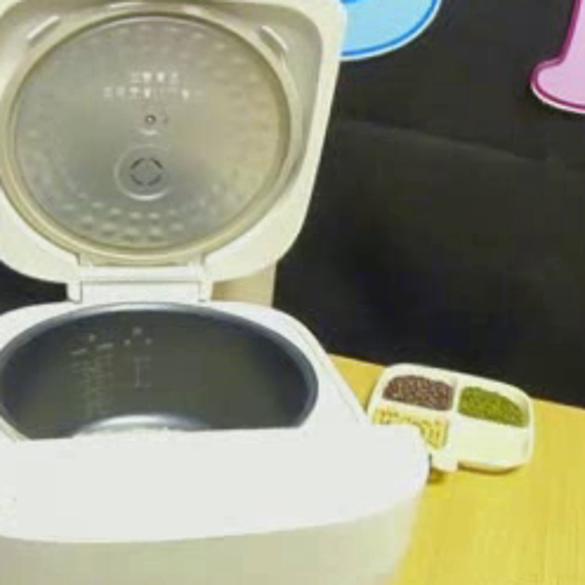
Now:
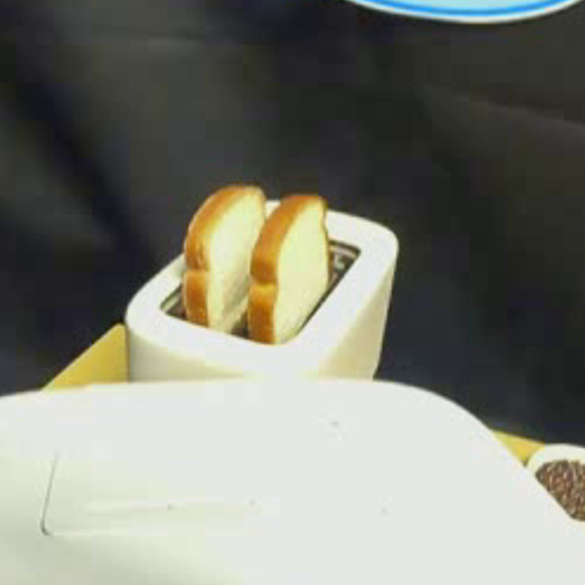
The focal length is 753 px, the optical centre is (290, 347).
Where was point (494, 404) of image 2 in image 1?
[351, 341]
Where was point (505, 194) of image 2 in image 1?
[359, 184]
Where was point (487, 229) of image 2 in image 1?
[350, 215]
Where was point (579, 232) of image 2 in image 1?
[414, 209]
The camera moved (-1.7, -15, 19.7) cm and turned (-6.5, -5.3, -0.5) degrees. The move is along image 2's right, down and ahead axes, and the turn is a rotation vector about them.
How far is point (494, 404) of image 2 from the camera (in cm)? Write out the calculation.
Same point in image 1: (351, 341)
Lens distortion: too large to triangulate
Depth by eye ~ 63.5 cm
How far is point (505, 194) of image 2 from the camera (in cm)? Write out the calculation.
Same point in image 1: (359, 184)
Lens distortion: too large to triangulate
Depth by eye ~ 54.3 cm
